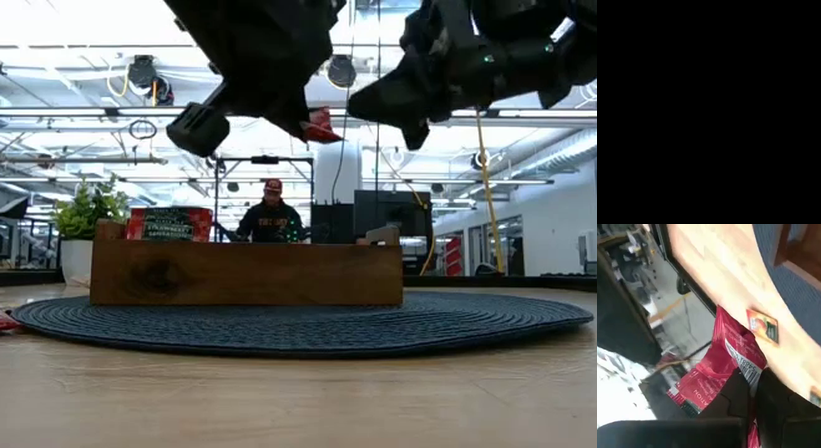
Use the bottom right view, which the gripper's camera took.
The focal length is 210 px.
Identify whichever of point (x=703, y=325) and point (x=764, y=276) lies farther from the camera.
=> Point (x=703, y=325).
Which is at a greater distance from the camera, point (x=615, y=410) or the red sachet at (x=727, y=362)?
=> Point (x=615, y=410).
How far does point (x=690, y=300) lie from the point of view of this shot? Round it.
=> About 3.6m.
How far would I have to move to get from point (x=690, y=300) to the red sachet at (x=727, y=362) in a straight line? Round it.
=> About 3.5m.
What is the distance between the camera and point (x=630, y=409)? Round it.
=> About 3.4m.
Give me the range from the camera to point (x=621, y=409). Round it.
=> About 3.4m.
